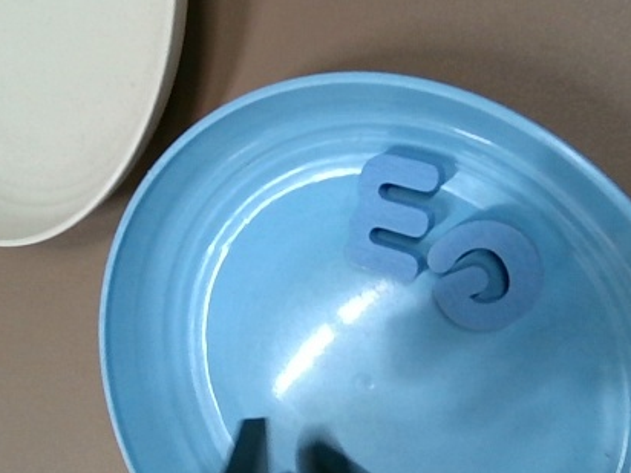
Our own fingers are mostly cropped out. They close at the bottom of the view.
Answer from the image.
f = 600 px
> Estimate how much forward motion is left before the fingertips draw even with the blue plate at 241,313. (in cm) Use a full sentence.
The forward offset of the blue plate at 241,313 from the gripper's fingertips along the approach axis is 5.1 centimetres.
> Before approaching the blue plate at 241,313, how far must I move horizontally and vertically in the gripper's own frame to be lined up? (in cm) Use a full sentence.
To line the gripper up with the blue plate at 241,313 in its own frame, it should move 2.0 centimetres to the left and 2.6 centimetres up.
